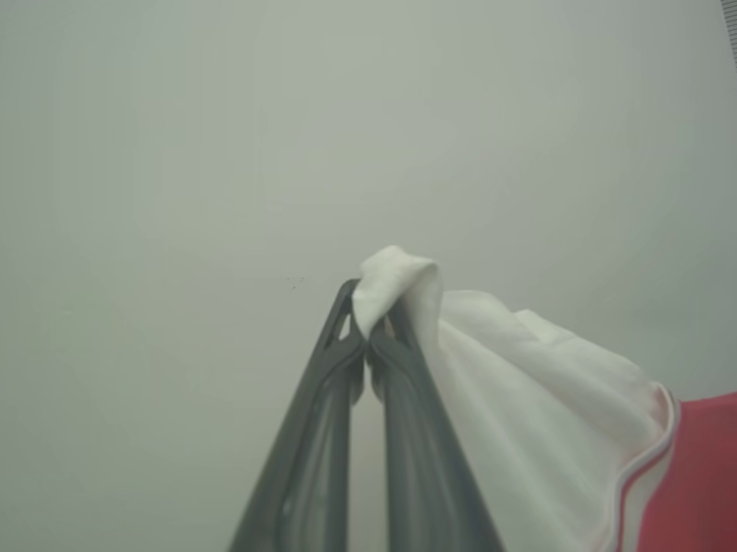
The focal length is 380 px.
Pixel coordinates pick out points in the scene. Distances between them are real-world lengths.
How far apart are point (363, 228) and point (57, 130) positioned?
370mm

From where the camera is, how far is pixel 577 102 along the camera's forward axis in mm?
510

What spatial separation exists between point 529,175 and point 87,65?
56.9 cm

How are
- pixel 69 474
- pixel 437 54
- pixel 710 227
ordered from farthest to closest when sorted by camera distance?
pixel 710 227
pixel 437 54
pixel 69 474

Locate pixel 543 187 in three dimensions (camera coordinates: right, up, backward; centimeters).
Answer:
(24.1, 12.3, -50.4)

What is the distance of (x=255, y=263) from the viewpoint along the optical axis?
1.482 feet

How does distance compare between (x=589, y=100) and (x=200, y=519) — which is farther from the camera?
(x=589, y=100)

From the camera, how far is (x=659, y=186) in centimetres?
52.6

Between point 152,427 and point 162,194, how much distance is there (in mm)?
264

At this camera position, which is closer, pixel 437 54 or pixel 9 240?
pixel 9 240

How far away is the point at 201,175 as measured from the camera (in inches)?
17.45

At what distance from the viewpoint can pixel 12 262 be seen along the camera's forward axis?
0.413 m

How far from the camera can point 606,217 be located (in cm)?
51.3

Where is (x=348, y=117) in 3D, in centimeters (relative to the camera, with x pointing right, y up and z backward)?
(-2.5, 20.2, -46.9)

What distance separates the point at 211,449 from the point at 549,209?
1.713ft

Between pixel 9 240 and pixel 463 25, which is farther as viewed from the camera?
pixel 463 25

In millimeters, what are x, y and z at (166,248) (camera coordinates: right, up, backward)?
(-232, 32, -437)

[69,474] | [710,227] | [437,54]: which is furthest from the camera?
[710,227]

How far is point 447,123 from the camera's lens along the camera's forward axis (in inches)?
19.15

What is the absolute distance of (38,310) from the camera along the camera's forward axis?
0.414 meters

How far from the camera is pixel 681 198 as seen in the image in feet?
1.749

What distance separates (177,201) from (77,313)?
0.166 m

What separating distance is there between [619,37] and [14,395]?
3.009 ft
